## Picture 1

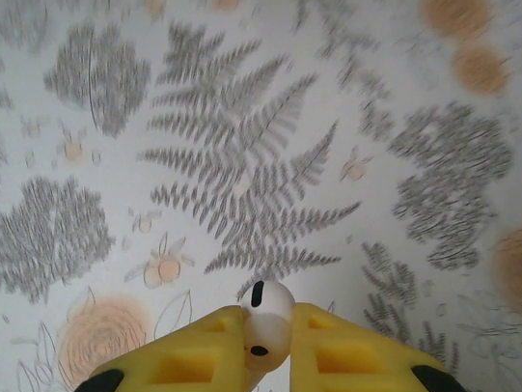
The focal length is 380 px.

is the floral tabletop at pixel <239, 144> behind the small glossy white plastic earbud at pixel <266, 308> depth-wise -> Yep
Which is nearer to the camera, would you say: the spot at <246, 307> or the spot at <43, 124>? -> spot at <246, 307>
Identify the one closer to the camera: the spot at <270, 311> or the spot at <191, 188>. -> spot at <270, 311>
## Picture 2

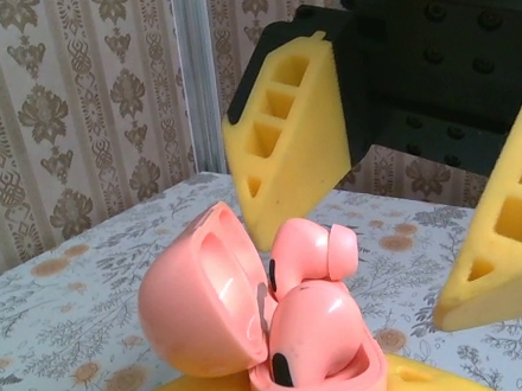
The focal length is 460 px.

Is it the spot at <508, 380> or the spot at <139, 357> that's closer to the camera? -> spot at <508, 380>
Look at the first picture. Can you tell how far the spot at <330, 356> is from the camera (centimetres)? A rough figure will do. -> 7
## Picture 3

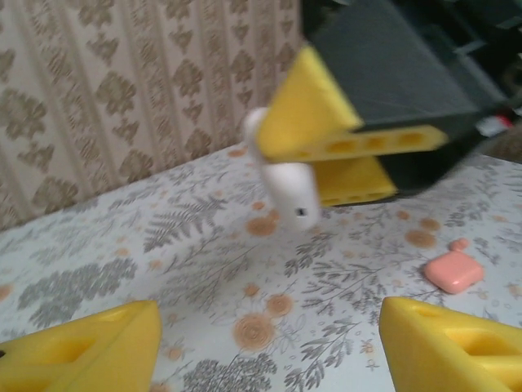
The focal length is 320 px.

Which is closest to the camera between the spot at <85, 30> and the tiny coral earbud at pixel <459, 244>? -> tiny coral earbud at pixel <459, 244>
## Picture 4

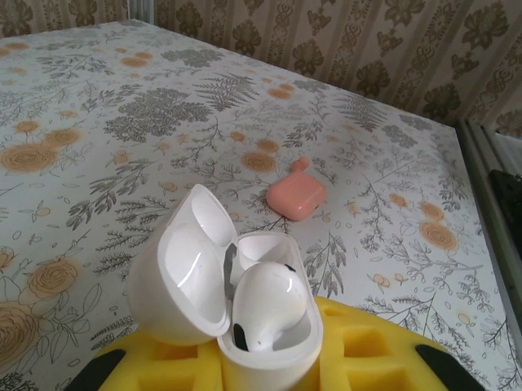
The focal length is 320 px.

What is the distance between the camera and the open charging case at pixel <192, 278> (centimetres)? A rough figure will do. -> 6
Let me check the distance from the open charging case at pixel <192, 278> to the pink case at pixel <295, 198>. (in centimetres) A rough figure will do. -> 23
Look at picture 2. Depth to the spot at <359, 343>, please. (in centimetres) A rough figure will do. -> 7
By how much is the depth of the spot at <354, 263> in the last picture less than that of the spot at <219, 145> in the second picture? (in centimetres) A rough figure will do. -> 59
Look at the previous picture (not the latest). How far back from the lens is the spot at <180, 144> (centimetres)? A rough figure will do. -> 65
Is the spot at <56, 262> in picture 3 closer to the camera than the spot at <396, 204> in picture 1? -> Nope
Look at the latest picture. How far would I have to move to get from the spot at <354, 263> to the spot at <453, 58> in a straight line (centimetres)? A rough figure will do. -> 51
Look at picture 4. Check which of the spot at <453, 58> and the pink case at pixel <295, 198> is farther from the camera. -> spot at <453, 58>
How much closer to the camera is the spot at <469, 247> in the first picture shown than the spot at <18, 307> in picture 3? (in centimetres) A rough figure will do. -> 18
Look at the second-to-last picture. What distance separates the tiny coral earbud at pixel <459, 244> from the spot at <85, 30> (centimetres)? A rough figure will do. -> 60
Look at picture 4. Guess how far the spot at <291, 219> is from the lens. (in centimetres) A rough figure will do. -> 29
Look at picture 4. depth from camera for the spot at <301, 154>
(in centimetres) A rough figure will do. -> 39
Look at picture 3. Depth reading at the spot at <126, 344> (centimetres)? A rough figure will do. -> 7
